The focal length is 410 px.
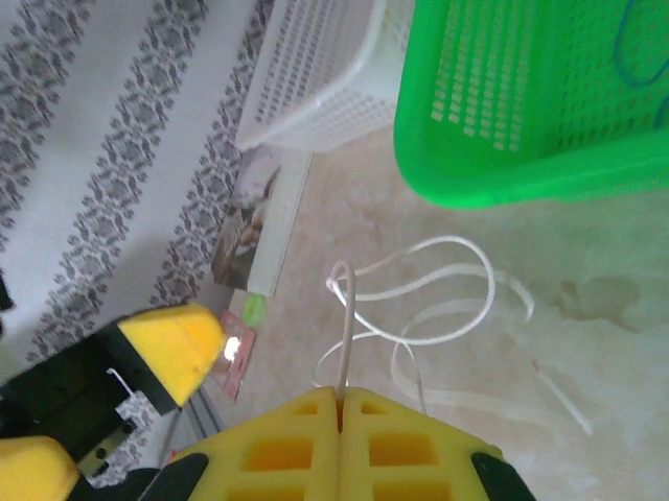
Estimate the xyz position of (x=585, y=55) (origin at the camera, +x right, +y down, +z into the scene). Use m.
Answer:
(0.159, -0.126, 0.258)

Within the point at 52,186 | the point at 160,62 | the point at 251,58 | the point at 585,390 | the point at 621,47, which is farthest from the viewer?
the point at 251,58

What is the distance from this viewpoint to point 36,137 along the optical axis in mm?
543

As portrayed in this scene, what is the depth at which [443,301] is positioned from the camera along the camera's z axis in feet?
0.99

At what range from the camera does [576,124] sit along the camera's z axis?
9.85 inches

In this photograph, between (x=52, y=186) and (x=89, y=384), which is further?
(x=52, y=186)

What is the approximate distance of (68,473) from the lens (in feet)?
0.39

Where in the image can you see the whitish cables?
[439, 297]

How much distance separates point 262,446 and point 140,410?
0.71 m

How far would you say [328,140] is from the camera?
0.46 m

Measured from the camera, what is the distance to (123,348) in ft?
0.75

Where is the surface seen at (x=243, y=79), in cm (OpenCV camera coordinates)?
(-15.0, -28.6, 66.9)

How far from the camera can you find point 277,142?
1.468 feet

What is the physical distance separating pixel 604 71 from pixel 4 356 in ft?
2.44

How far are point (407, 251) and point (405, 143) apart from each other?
0.13 m

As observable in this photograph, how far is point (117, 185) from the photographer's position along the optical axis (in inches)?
23.68

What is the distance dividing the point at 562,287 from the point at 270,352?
0.35 m

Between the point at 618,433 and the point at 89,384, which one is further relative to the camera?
the point at 89,384
